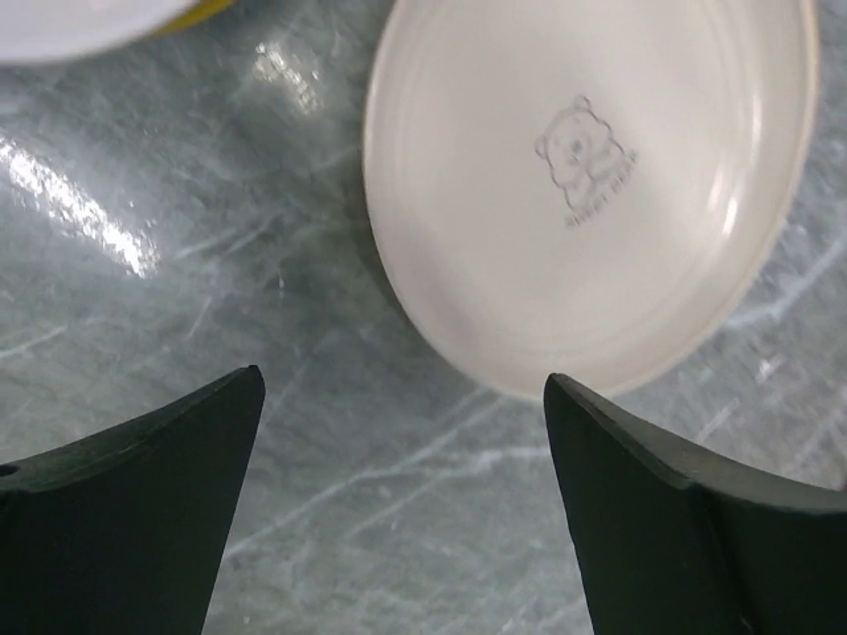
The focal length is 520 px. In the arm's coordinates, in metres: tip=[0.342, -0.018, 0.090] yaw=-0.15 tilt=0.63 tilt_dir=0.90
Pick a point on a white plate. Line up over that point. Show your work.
White plate: pixel (584, 164)
Going straight down, the gripper lands at: (346, 302)
Gap right in the image ≈ 0.098 m
Gap up in the image ≈ 0.056 m
Image right, in the arm's axes = (cos(yaw), sin(yaw)) = (cos(-0.15), sin(-0.15)) = (0.989, -0.149)
Image up, in the arm's axes = (-sin(yaw), cos(yaw)) = (0.149, 0.989)
Move = gap right * image right + gap up * image up = 0.098 * (0.989, -0.149) + 0.056 * (0.149, 0.989) = (0.105, 0.041) m
Goal = tip + move = (0.342, -0.018) + (0.105, 0.041) = (0.447, 0.023) m
Length of the move = sqrt(0.105^2 + 0.041^2) = 0.113 m
Lined up before moving (within 0.02 m)? 0.113 >= 0.02, so no
